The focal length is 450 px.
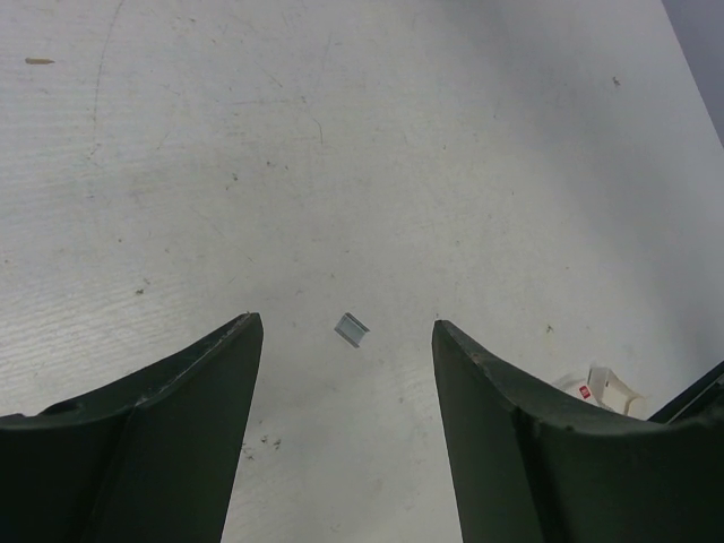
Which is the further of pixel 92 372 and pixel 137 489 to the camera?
pixel 92 372

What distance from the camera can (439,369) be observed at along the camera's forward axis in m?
0.133

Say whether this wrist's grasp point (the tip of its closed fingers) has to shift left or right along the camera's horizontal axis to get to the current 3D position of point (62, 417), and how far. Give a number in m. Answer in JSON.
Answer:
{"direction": "left", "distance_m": 0.039}

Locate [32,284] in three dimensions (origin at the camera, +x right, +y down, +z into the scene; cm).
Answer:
(-15.4, 0.4, 20.7)

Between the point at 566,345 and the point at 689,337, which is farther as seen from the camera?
the point at 689,337

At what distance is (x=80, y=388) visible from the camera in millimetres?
206

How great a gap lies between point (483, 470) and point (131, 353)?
7.54 inches

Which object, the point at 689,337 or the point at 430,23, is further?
the point at 689,337

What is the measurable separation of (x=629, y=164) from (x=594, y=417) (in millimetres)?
479

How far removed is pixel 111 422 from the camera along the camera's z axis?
0.064 m

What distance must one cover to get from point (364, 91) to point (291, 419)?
0.230 metres

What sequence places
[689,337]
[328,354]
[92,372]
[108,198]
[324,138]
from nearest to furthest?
1. [92,372]
2. [108,198]
3. [328,354]
4. [324,138]
5. [689,337]

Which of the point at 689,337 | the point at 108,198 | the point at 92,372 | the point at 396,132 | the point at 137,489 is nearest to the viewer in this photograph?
the point at 137,489

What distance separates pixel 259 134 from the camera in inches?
10.89

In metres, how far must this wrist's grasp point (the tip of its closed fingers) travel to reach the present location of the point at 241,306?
0.116

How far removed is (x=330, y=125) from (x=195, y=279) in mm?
140

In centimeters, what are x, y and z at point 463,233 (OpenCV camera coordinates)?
(7.7, -3.2, 33.3)

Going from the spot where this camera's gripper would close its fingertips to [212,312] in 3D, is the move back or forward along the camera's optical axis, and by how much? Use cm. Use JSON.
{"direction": "forward", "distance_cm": 9.1}

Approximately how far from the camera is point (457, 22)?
0.386 metres

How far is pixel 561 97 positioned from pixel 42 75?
0.420 meters

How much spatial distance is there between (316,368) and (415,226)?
12.3 centimetres

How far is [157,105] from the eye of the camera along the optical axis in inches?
9.93

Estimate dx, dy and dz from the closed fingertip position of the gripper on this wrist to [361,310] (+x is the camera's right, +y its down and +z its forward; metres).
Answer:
(0.006, 0.004, 0.132)

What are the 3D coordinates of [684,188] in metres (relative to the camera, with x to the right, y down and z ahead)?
(0.369, -0.100, 0.498)

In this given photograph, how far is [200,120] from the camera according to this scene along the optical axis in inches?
10.30

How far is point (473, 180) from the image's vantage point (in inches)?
13.80

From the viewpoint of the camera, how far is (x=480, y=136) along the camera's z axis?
1.197 feet
